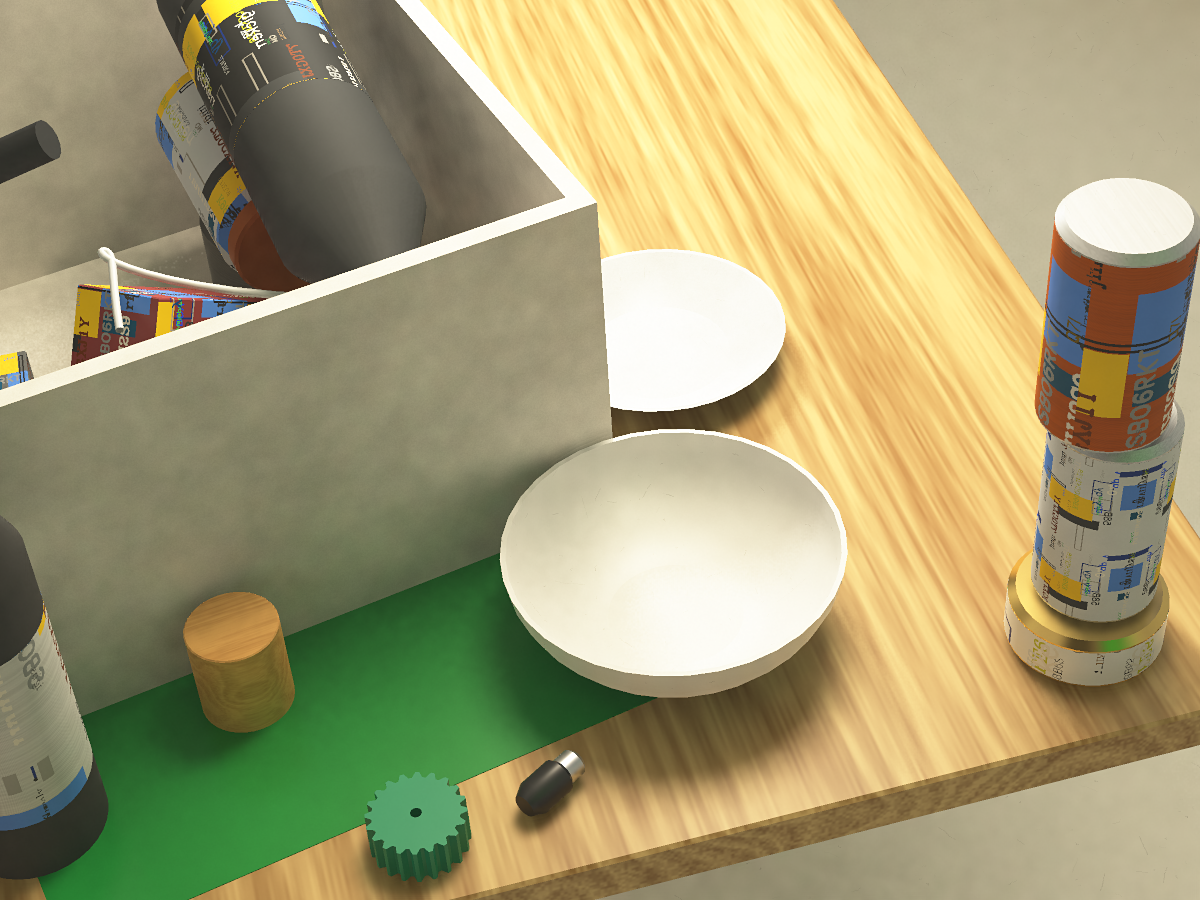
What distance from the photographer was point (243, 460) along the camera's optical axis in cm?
112.0

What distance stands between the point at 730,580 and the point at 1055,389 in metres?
0.249

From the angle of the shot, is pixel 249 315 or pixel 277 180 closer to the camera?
pixel 249 315

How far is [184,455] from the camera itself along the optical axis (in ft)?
3.610

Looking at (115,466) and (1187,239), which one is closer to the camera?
(1187,239)

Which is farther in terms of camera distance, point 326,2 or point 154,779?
point 326,2

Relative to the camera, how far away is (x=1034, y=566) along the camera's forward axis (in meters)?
1.150

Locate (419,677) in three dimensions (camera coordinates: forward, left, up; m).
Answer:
(1.184, 0.098, -0.124)

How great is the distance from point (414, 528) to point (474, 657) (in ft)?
0.260

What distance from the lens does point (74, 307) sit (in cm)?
143.6

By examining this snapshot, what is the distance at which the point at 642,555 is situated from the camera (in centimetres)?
123.6

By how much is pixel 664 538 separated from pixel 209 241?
378mm

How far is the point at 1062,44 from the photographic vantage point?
10.676ft

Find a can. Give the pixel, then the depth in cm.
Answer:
[1115,314], 99.5 cm

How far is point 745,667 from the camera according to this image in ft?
3.628

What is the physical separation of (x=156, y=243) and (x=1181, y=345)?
2.426 ft

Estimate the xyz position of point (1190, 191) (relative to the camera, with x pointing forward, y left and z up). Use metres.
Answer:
(2.970, -0.805, 0.352)

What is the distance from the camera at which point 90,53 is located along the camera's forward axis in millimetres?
1380
